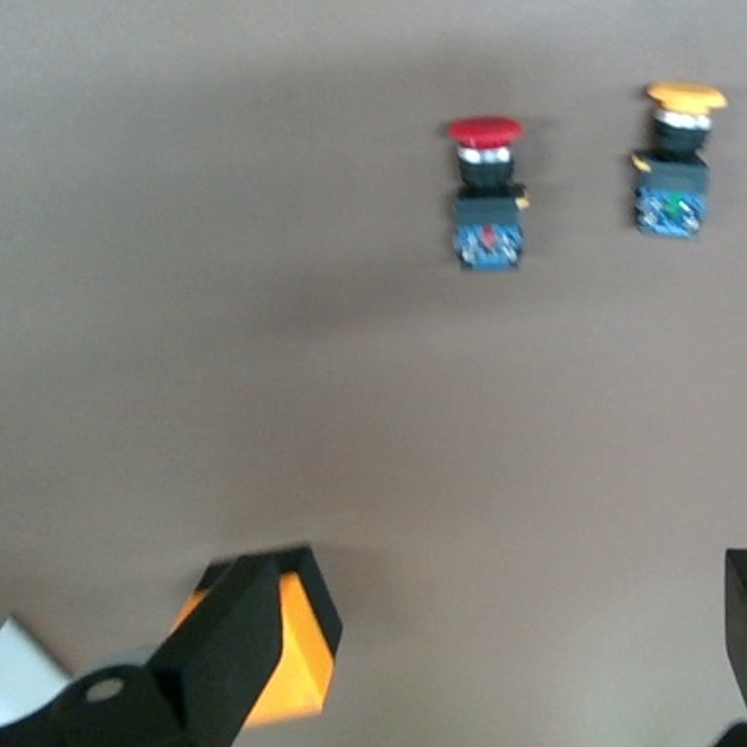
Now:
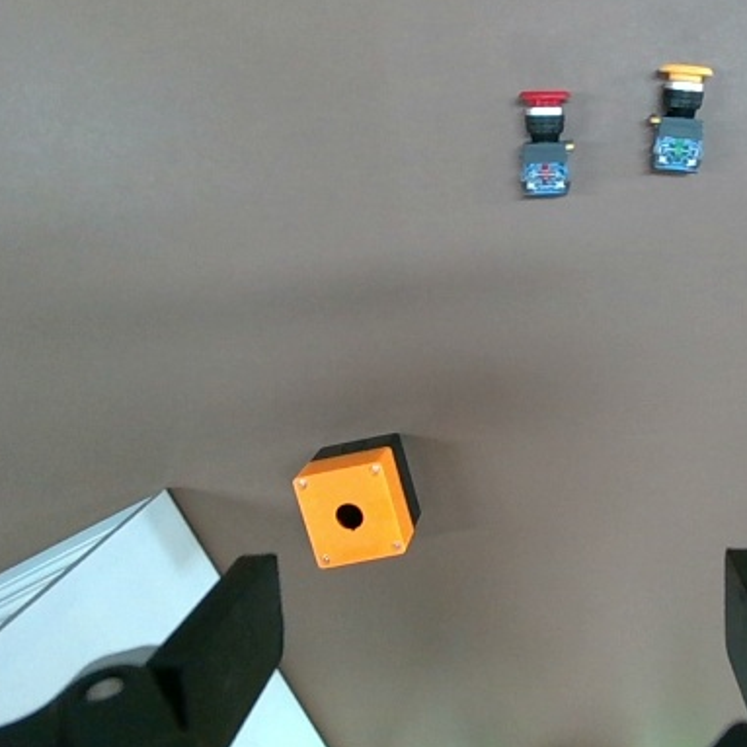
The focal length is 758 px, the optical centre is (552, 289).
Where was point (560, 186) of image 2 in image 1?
[509, 255]
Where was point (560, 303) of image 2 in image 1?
[510, 388]
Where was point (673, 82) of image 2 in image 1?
[668, 113]
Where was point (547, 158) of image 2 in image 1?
[490, 219]
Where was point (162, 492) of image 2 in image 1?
[9, 617]
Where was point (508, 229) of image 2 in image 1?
[438, 299]
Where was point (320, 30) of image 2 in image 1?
[149, 24]
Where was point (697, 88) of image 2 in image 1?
[700, 124]
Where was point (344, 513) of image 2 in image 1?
hidden
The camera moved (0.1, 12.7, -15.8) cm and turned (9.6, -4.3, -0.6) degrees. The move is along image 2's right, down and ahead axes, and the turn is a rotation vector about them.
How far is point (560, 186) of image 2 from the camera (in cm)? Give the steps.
Match in image 1: (509, 255)
Lens distortion: small
Corrected for the turn = (509, 255) rotated by (-9.6, 4.3, 0.6) degrees = (566, 382)
Disparity in y = 382 − 186 = 196 px
Pixels from centre = 382 − 289 = 93 px
Depth = (focal length × move down − pixels from centre × move ahead) ÷ disparity = (758 × 12.7 − 93 × (-15.8)) ÷ 196 = (9626.6 − (-1469.4)) ÷ 196 = 11096 ÷ 196 = 56.6 cm
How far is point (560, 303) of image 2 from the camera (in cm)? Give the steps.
Match in image 1: (510, 388)
Lens distortion: small
Corrected for the turn = (510, 388) rotated by (-9.6, 4.3, 0.6) degrees = (565, 521)
Disparity in y = 521 − 303 = 218 px
Pixels from centre = 521 − 289 = 232 px
Depth = (focal length × move down − pixels from centre × move ahead) ÷ disparity = (758 × 12.7 − 232 × (-15.8)) ÷ 218 = (9626.6 − (-3665.6)) ÷ 218 = 13292.2 ÷ 218 = 61.0 cm
